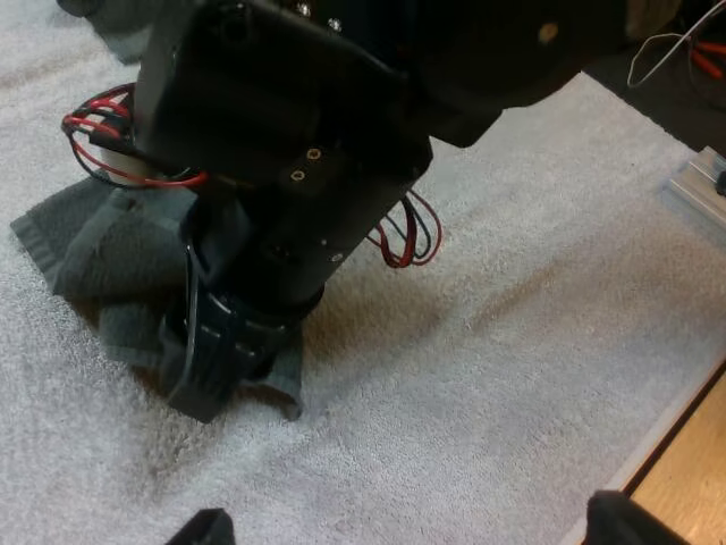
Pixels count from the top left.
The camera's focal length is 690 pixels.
- How far is the crumpled dark grey-green towel @ (108, 256) from where the picture was taken, in inches?
- 13.8 inches
- Find the distance between the point at (698, 107) and the camera. I need it in inches.
- 34.9 inches
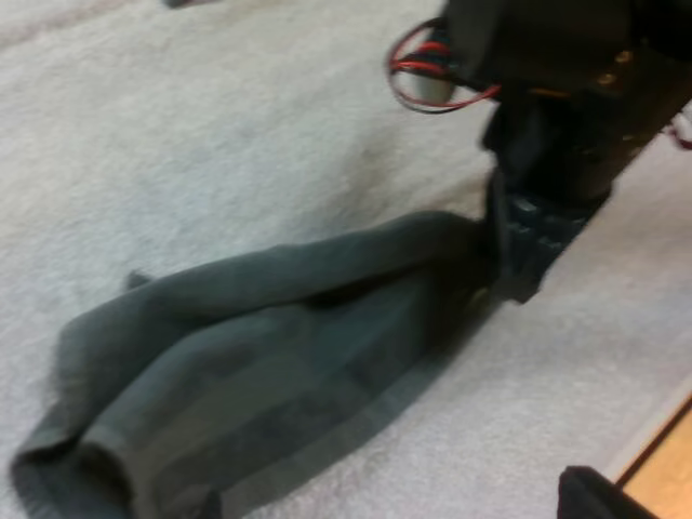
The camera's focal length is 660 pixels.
- How far is the towel @ (249, 357) from where the picture was taken, in inches?
- 13.2 inches
- Find the distance between the point at (546, 442) and the camera. I need it in inches.
- 14.1 inches
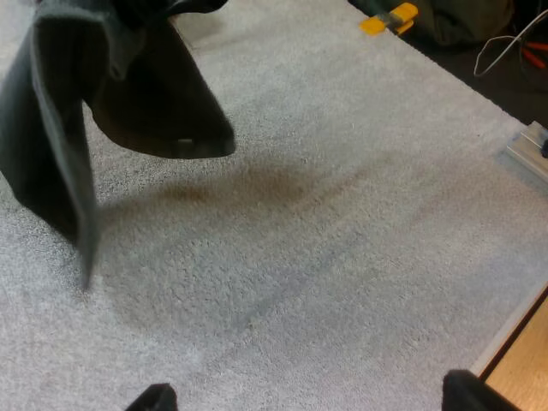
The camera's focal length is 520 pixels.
- How far is the point at (312, 68) from where the picture was taken, in inches?
- 21.9 inches
- Find the distance between the point at (209, 309) and the camera. I need it in inches.
- 14.5 inches
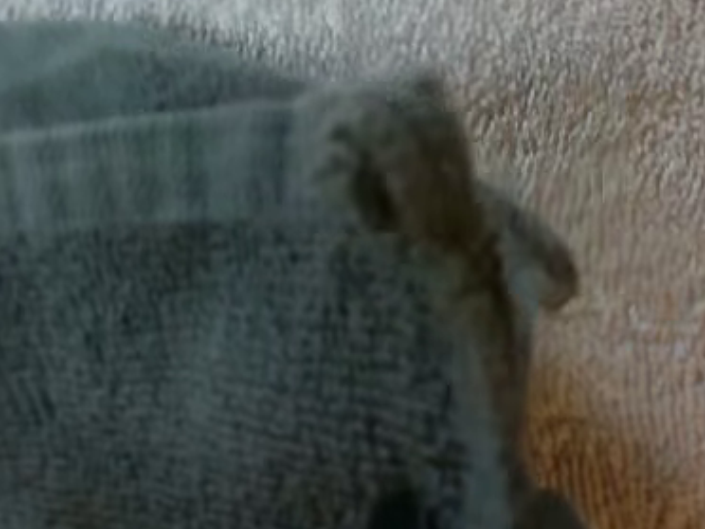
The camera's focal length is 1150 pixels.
- How far is the point at (554, 182) from where the picture was taken, in inches?
- 7.3 inches
- Find the distance between the dark grey-green terry towel @ (160, 376) and the camera. I need it in inches.
- 6.6 inches
